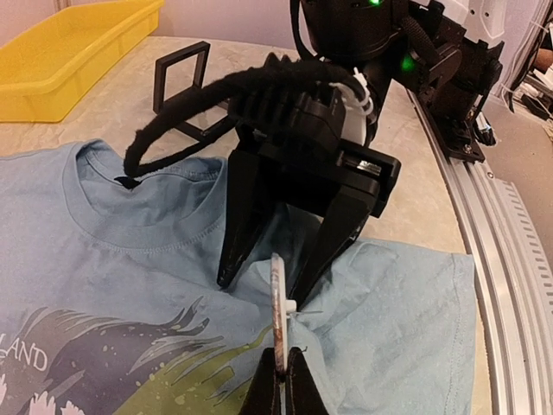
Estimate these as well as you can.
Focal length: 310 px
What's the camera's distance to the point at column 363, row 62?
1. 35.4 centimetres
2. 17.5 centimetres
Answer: 2
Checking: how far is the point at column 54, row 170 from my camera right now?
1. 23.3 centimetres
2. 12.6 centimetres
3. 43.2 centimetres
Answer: 1
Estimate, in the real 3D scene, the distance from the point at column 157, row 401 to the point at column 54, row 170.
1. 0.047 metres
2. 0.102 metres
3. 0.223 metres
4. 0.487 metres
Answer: 3
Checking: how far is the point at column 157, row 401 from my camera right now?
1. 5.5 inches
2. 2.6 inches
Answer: 1
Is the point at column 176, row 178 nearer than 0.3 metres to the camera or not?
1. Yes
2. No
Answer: 1
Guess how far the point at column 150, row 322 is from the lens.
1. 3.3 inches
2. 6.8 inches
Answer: 2
